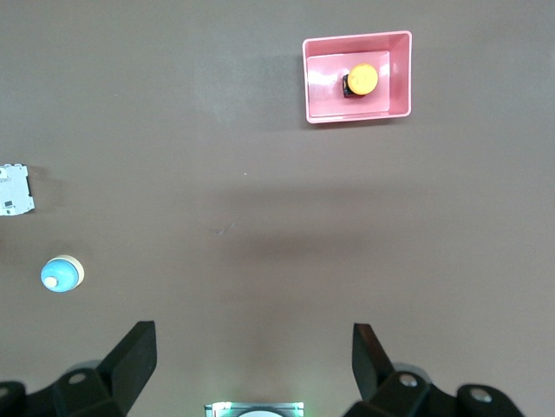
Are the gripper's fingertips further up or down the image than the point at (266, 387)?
up
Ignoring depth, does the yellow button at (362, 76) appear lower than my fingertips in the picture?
no
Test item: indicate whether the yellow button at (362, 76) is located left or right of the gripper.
right
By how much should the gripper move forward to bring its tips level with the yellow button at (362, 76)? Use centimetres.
30.0
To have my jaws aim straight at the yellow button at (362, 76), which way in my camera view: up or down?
up
